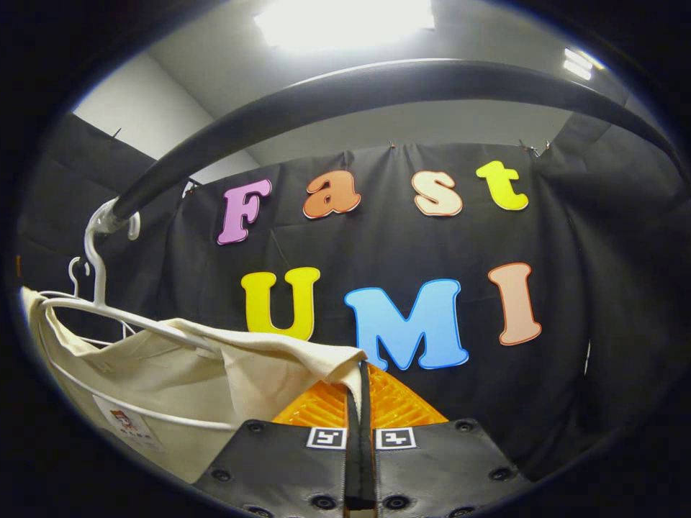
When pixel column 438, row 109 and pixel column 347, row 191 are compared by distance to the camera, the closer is pixel column 347, row 191.
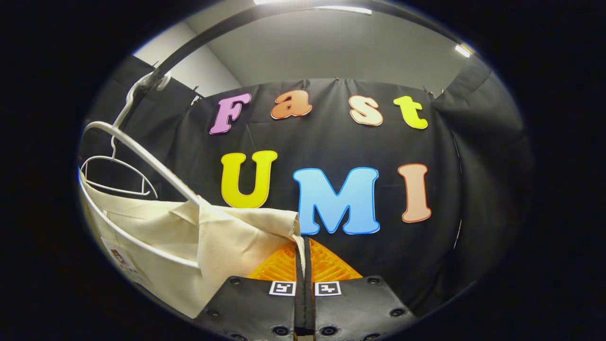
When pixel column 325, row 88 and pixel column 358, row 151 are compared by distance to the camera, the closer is pixel column 358, row 151.
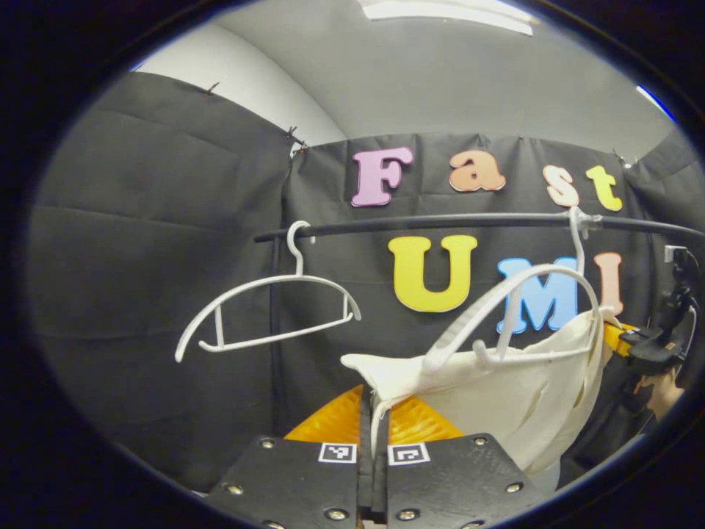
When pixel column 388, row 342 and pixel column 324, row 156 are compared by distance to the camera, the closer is pixel column 388, row 342.
